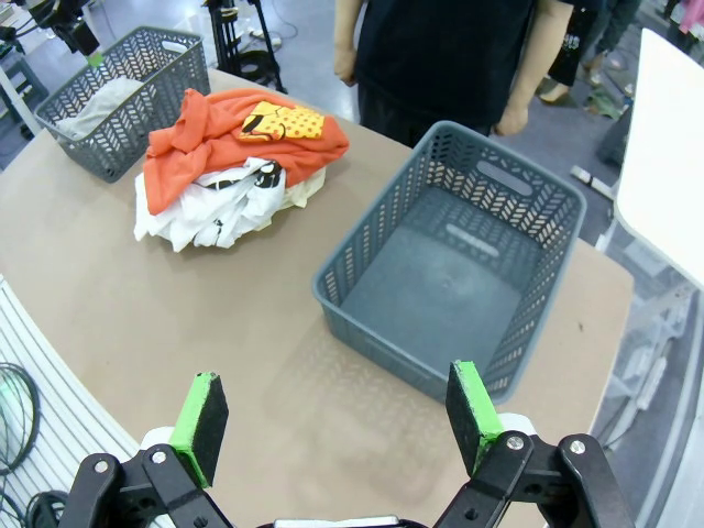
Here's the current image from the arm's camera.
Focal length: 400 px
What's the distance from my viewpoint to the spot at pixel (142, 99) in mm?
557 mm
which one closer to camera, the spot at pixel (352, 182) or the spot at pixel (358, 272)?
The spot at pixel (358, 272)
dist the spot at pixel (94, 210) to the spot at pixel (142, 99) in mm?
205 mm
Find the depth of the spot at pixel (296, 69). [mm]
2071 mm
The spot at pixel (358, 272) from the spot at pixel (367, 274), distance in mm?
26 mm
